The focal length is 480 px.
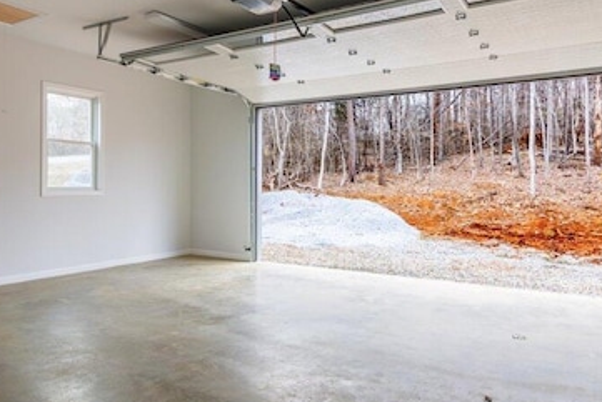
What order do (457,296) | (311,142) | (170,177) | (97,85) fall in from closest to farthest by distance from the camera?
(457,296)
(97,85)
(170,177)
(311,142)

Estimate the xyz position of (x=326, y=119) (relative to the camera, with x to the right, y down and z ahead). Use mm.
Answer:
(495, -1628, 9520)

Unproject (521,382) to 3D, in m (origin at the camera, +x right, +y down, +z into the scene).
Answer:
(1.38, 1.14, 3.05)

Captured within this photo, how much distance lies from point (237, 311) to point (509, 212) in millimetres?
5314

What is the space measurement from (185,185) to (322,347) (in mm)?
5276

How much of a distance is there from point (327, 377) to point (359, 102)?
7014 millimetres

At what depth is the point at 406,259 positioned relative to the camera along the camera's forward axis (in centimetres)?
794

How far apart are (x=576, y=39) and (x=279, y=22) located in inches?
107

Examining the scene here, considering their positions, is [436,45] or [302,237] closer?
[436,45]

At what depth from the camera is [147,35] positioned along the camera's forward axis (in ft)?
18.4

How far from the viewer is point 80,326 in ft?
13.8

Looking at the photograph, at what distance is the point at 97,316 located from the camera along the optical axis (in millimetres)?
4517

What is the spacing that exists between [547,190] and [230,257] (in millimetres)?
5269

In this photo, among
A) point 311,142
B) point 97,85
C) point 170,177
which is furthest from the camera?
point 311,142

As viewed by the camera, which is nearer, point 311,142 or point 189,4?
point 189,4

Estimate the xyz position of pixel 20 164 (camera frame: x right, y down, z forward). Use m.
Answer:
(-3.52, -0.46, 5.98)

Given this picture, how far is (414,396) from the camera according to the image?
2.84 m

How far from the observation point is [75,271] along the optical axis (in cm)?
663

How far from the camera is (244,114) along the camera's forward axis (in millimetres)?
7759

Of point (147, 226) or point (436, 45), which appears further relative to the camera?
point (147, 226)

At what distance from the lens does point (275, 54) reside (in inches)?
198

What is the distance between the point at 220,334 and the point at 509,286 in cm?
375

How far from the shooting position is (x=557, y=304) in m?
5.00
